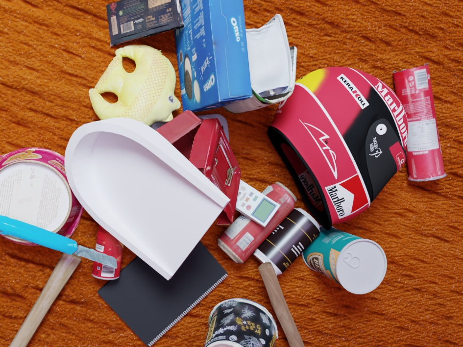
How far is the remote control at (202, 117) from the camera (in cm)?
85.3
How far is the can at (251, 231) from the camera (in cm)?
86.9
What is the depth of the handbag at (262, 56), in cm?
78.0
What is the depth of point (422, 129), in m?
0.894
